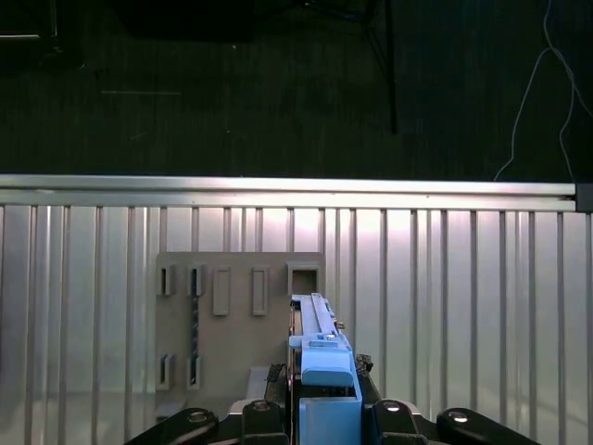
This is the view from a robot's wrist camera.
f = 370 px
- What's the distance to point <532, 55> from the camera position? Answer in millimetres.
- About 1351 millimetres from the camera.
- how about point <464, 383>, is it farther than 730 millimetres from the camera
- no
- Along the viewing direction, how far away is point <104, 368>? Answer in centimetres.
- Maybe 44.6 centimetres.
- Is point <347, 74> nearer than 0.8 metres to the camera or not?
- no
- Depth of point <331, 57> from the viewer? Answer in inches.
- I'd say 51.0 inches.
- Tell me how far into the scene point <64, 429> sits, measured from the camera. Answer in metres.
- Around 0.442 metres.
